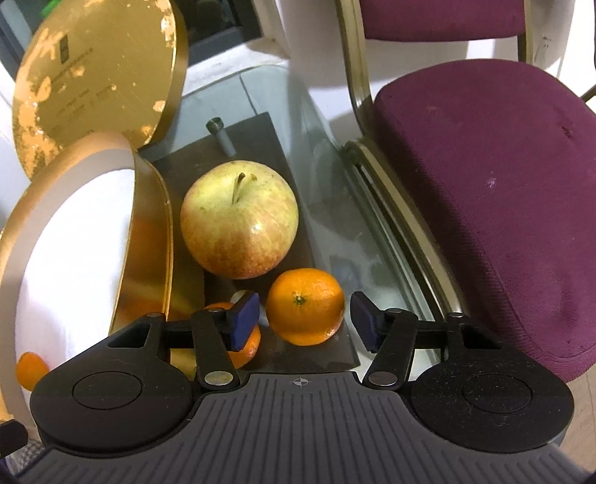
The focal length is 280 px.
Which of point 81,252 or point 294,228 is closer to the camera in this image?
point 294,228

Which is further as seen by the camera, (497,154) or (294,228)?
(497,154)

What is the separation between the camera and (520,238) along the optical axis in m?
0.175

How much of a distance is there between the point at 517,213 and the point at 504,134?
10.0cm

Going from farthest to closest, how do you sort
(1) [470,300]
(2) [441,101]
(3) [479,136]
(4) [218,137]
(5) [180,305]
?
(4) [218,137] > (2) [441,101] > (3) [479,136] > (1) [470,300] > (5) [180,305]

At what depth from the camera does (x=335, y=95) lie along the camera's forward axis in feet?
1.463

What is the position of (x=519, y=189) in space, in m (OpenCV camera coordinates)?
(0.190, -0.044, 0.192)

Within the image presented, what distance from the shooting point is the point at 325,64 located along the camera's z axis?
0.389 m

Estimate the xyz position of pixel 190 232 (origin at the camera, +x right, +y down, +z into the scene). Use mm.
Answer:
(-68, -4, 157)

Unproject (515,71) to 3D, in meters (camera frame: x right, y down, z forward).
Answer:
(0.315, -0.251, 0.269)

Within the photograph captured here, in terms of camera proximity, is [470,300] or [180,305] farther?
[470,300]

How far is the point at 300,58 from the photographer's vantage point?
37.8 cm

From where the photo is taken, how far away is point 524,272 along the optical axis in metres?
0.163

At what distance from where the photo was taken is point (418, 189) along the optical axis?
0.783ft

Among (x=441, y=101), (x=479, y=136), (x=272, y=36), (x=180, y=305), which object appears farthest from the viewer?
(x=272, y=36)

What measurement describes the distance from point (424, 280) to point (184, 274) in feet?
0.626

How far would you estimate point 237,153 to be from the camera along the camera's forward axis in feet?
1.097

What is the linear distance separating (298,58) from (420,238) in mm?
342

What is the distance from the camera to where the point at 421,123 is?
247 millimetres

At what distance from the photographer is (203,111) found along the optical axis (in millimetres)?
379

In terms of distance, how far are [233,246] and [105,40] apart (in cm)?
35.2

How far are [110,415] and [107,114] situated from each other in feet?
1.200

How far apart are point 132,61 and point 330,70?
304 millimetres
